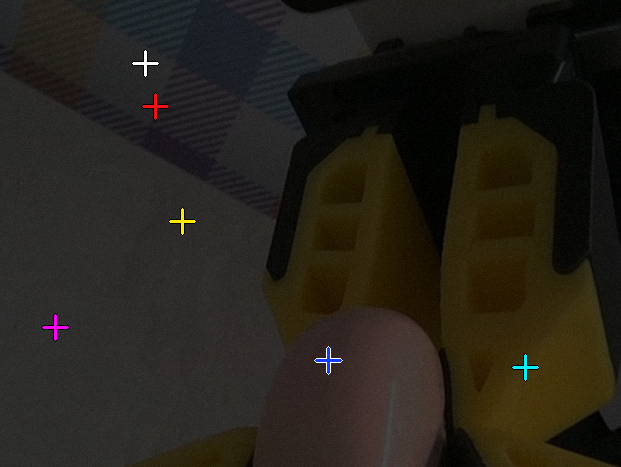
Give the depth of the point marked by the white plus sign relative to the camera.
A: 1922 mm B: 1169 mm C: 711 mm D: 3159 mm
C

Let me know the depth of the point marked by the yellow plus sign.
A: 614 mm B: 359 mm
A

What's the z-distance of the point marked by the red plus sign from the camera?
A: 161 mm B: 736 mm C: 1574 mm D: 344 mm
B

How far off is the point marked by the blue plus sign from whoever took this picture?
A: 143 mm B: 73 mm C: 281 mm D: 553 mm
B

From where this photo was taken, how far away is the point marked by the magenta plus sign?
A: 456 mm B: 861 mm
A

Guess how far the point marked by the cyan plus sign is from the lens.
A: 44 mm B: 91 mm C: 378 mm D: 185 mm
B

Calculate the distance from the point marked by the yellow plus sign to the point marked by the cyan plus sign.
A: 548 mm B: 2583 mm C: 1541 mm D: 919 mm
A

